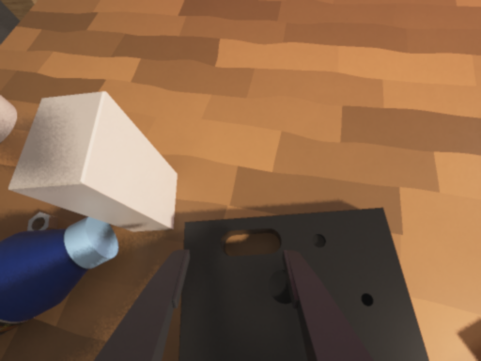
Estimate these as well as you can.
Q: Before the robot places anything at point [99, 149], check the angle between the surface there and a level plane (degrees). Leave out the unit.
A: 90
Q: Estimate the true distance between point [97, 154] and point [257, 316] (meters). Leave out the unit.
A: 0.114
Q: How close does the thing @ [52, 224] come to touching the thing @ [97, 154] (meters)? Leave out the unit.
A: 0.062
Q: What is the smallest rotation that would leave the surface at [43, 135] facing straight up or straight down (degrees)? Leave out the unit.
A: 0
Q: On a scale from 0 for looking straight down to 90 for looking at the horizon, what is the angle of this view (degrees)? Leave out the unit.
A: 23
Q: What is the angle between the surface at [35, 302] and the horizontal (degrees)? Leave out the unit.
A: 69
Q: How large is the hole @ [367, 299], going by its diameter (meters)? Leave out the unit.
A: 0.006
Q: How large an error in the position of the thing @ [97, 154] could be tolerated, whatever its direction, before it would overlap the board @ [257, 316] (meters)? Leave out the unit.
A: 0.014
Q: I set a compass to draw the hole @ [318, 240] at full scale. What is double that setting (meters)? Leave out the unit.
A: 0.008
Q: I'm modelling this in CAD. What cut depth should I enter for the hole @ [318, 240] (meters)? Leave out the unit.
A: 0.003
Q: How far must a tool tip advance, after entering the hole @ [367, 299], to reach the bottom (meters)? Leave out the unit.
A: 0.010
